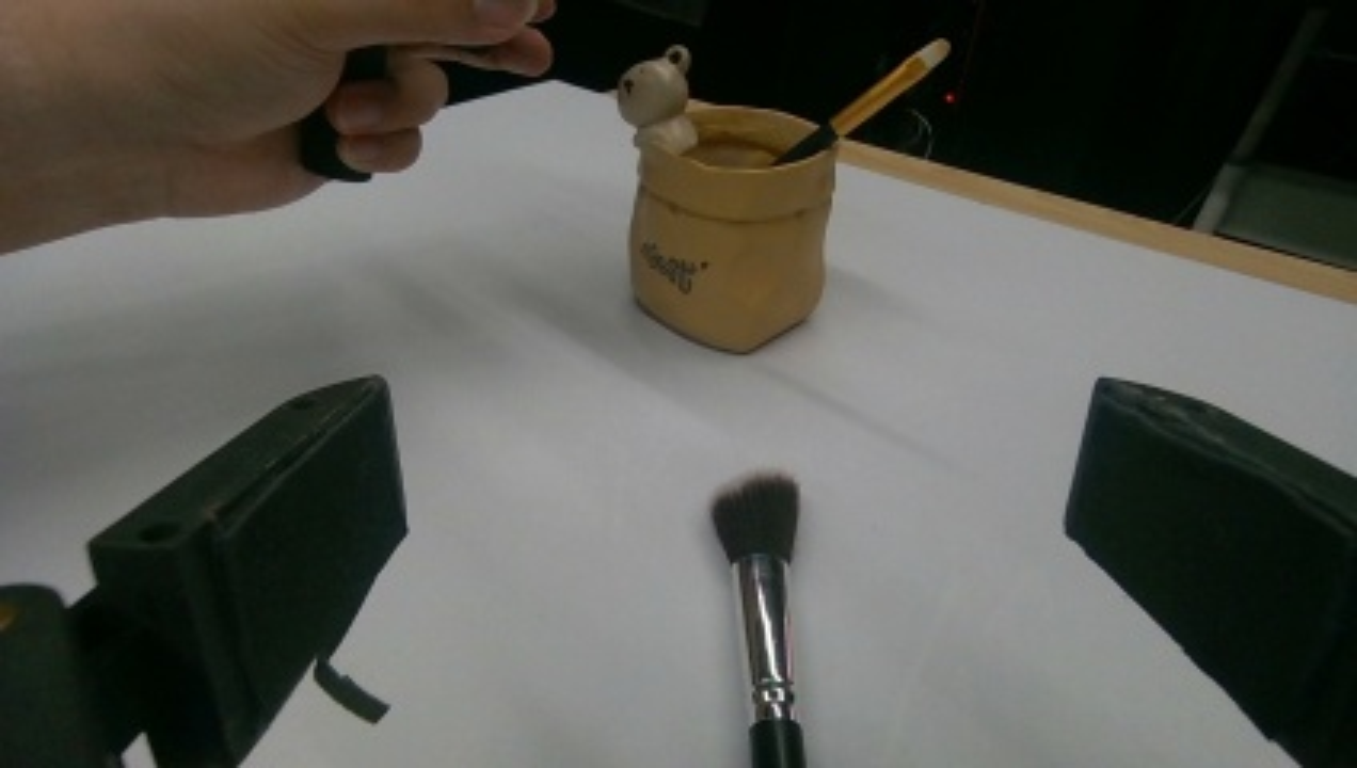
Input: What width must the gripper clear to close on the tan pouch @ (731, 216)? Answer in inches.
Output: 3.0 in.
